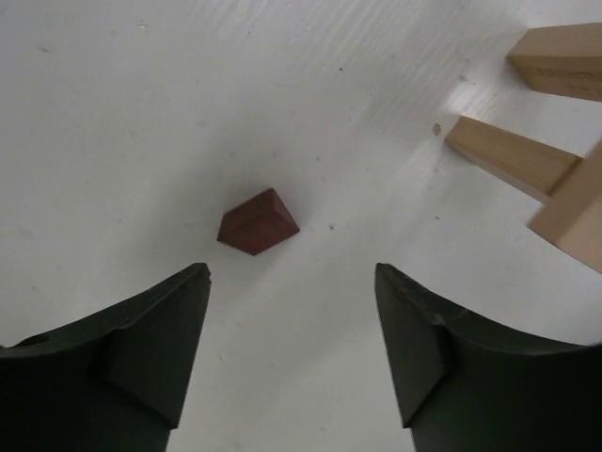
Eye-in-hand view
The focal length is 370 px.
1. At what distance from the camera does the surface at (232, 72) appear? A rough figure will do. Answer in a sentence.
It's roughly 0.16 meters from the lens.
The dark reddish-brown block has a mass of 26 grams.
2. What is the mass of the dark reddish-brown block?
The dark reddish-brown block has a mass of 26 grams.
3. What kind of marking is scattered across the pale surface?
Small specks and spots
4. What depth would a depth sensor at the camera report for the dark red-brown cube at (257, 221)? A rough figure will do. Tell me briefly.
Approximately 0.16 meters.
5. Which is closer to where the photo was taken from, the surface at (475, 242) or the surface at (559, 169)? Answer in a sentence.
The surface at (559, 169) is in front.
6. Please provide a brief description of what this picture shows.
Two dark gripper fingers are positioned over a pale, speckled surface on which a small dark reddish-brown block lies, with light brown wooden blocks at the right.
